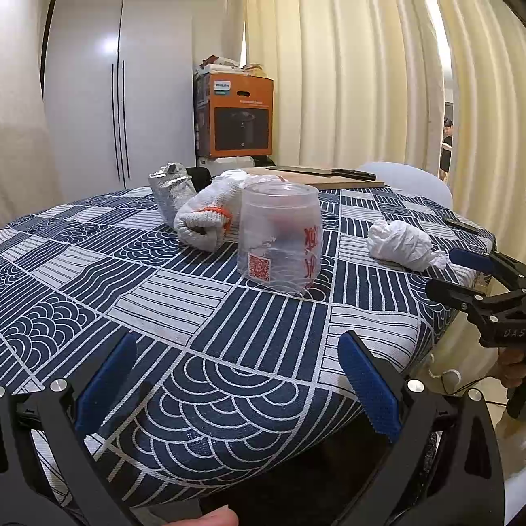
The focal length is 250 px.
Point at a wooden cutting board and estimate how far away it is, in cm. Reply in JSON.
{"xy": [336, 181], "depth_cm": 52.5}
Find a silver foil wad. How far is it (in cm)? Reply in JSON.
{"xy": [172, 187], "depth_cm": 27.2}
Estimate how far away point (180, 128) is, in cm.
143.3
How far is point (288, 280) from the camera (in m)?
0.180
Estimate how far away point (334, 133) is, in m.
1.056
